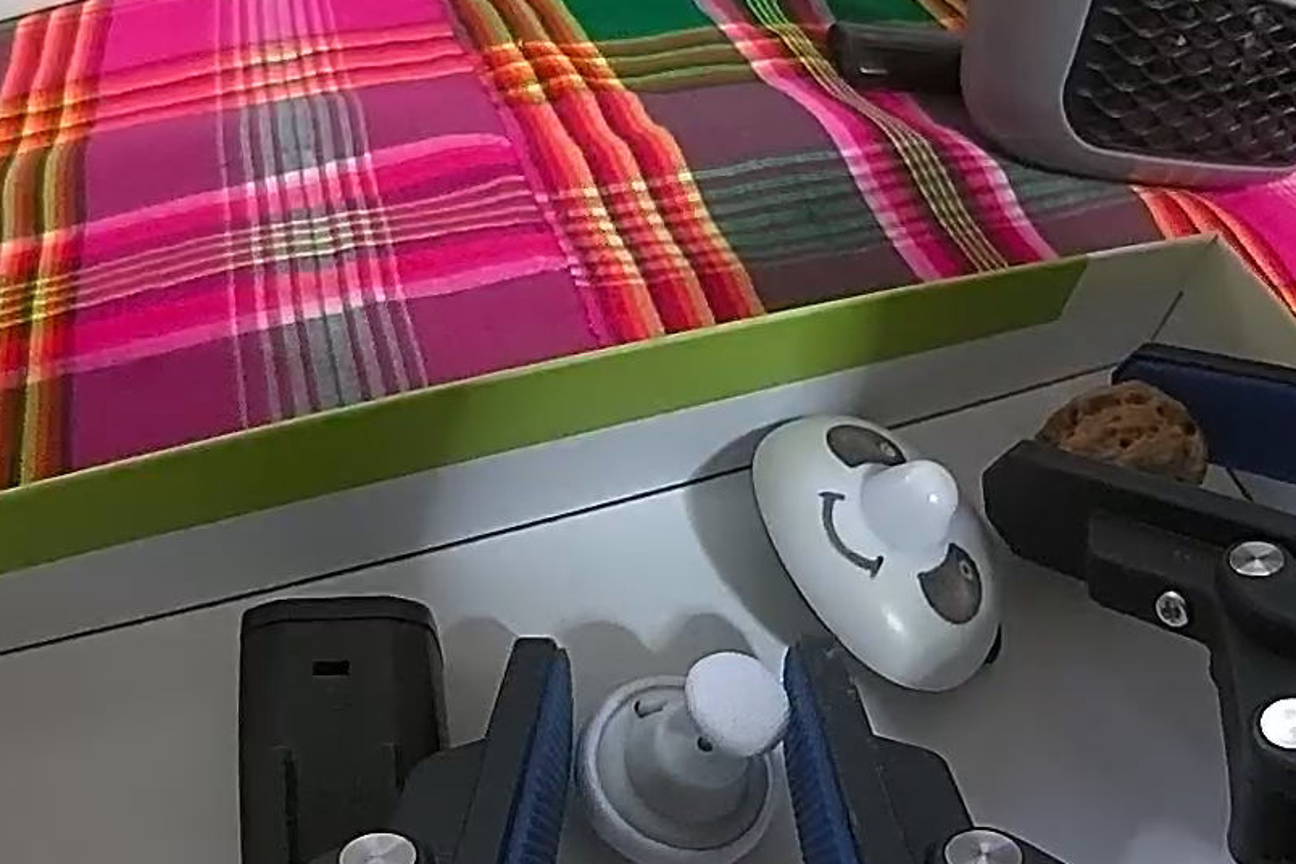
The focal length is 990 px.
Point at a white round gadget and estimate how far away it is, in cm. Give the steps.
Position in the image: (884, 552)
Edge pixels: (808, 419), (964, 681)
Size in pixels = sqrt((964 - 808)^2 + (681 - 419)^2) = 305 px
Physical size ≈ 4.3 cm
Depth = focal length * physical size / size in pixels = 990 * 4.3 / 305 = 14.0 cm
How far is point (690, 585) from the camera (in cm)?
14.6
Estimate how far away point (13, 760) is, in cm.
11.2
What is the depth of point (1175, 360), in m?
0.150
